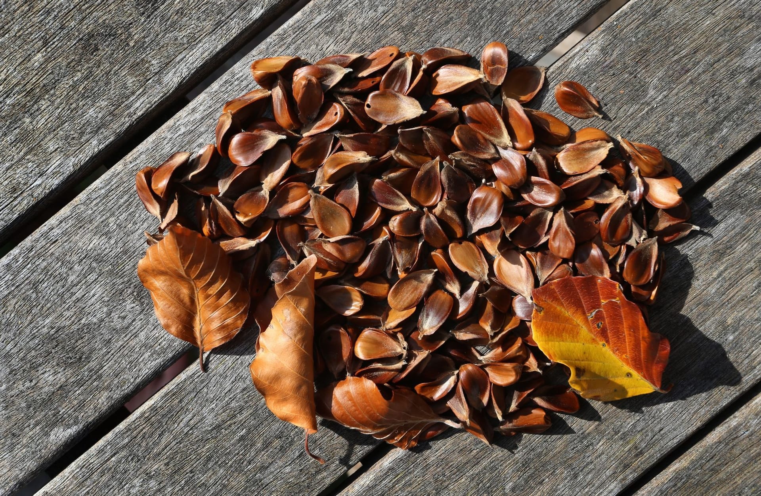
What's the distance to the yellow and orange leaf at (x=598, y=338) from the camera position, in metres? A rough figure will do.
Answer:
0.18m
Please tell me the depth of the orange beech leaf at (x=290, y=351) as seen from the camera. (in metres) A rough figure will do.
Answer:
0.18m
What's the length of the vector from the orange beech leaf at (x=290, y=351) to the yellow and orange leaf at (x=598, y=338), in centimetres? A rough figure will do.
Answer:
8cm
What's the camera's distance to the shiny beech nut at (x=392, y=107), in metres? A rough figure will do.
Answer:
0.19m
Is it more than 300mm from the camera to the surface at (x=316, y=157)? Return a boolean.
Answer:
False
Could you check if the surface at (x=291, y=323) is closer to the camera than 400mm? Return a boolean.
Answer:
True
